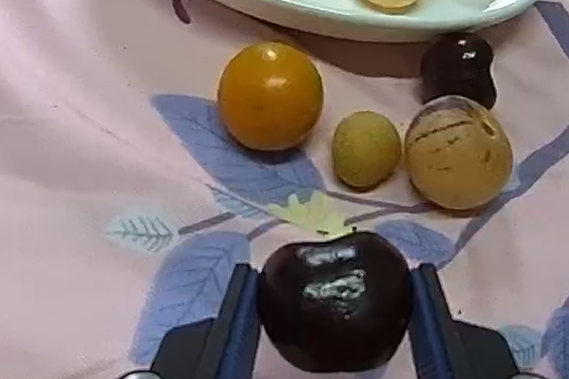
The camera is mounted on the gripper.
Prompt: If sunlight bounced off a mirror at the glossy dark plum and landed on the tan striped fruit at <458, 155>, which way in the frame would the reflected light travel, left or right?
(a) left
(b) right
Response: (b)

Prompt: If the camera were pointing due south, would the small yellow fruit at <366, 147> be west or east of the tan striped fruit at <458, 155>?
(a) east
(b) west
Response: (a)

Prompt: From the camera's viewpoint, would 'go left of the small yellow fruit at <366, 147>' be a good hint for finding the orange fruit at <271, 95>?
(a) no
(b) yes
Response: (b)

